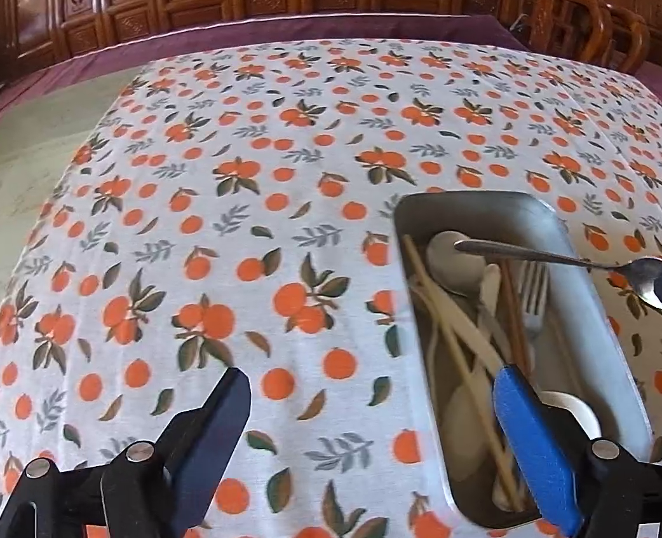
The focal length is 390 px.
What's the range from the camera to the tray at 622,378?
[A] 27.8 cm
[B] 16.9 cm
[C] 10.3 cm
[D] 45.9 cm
[B] 16.9 cm
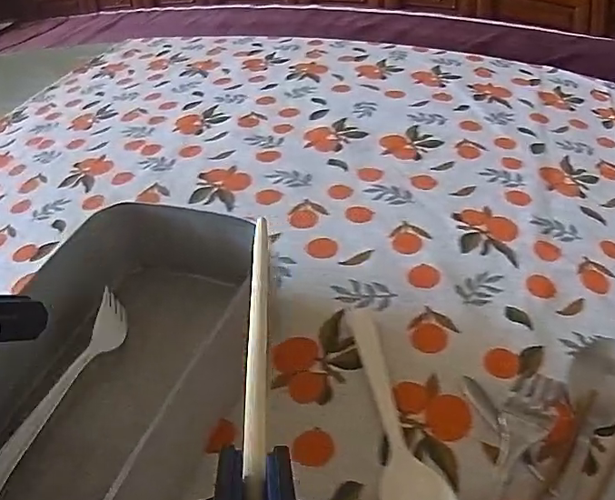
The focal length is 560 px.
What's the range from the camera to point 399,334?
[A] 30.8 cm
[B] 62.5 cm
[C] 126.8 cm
[A] 30.8 cm
